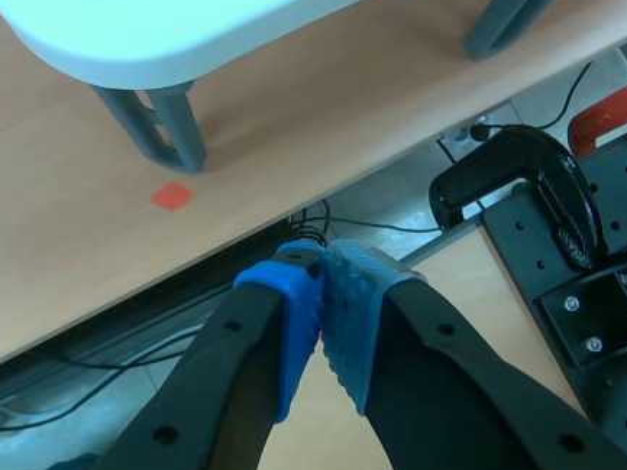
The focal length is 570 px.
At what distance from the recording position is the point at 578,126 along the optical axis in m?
0.48

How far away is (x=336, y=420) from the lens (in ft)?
1.25

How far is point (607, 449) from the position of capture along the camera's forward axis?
6.7cm

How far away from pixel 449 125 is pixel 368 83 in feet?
0.22

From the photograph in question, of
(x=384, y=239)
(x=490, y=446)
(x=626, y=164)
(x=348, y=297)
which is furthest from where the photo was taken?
(x=384, y=239)

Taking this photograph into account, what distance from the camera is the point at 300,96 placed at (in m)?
0.42

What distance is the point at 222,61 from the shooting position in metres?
0.21

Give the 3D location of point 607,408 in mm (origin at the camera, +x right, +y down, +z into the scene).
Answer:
(197, 117, 392)

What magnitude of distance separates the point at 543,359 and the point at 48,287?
0.35 m

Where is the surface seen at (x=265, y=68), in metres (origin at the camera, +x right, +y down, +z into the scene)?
(-0.036, -0.124, 0.425)

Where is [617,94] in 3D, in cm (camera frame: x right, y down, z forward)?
(22.3, -10.3, 43.6)

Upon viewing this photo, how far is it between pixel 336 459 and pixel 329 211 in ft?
2.31

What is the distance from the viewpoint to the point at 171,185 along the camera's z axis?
413 mm

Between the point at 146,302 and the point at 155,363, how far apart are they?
2.030ft

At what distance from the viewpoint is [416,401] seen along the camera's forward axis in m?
0.09

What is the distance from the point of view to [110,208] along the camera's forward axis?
1.339 ft

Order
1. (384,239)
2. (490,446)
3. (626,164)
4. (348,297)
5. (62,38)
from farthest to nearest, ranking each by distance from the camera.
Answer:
(384,239) > (626,164) > (62,38) > (348,297) > (490,446)

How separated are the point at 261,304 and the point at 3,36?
422 mm

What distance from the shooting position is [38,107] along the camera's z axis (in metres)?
0.41

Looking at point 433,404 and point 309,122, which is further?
point 309,122

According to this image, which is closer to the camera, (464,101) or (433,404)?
(433,404)

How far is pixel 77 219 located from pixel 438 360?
37.4 centimetres
